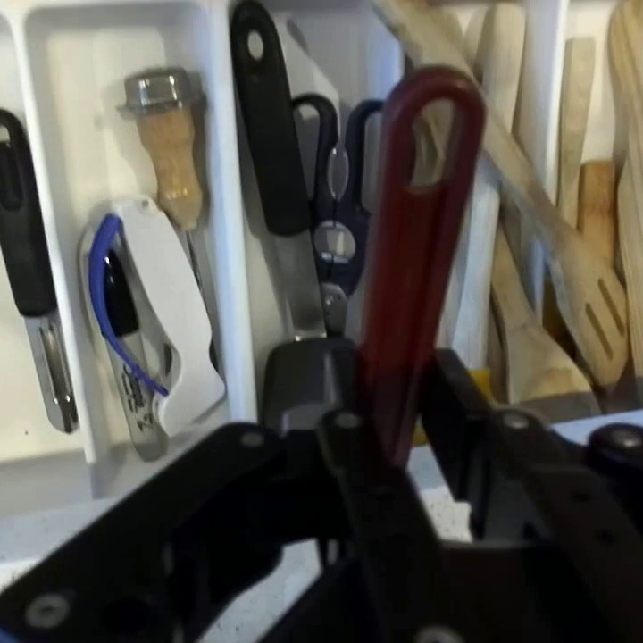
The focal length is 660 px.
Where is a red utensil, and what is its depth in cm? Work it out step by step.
Position in the image: (419, 258)
Edges: (369, 259), (450, 268)
Size in pixels = √((450 - 369)² + (268 - 259)²) = 81 px
Physical size ≈ 1.8 cm
Distance from the camera = focal length · physical size / size in pixels = 660 · 1.8 / 81 = 14.7 cm
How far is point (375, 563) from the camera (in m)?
0.083
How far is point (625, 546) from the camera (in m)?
0.086
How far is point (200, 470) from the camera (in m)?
0.110
